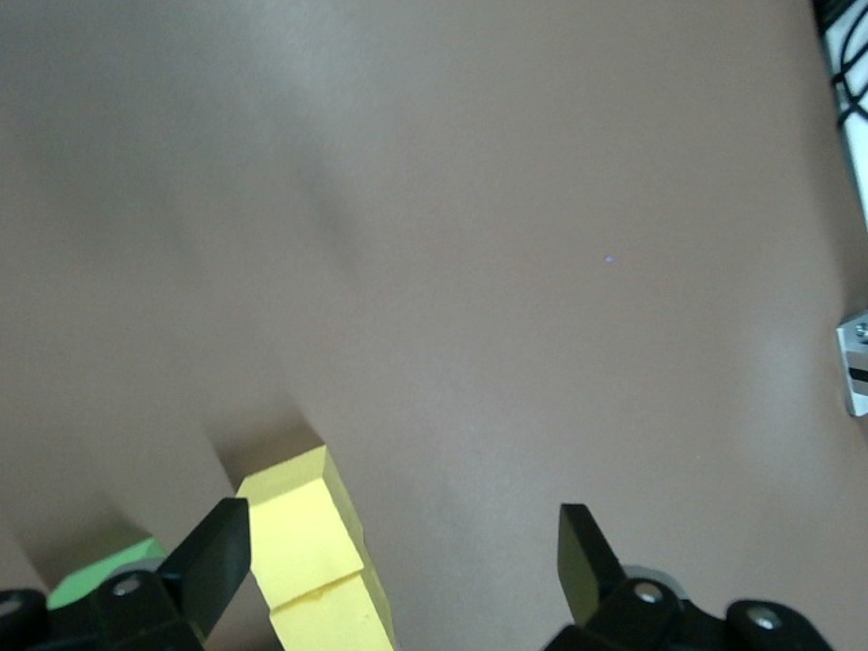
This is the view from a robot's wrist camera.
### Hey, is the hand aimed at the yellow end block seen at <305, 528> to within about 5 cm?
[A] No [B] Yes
[A] No

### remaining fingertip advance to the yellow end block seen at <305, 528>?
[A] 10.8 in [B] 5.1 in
[B] 5.1 in

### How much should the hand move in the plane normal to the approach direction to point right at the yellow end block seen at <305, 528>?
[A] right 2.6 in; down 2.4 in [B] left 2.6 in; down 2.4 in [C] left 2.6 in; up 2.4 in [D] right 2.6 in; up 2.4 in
[B] left 2.6 in; down 2.4 in

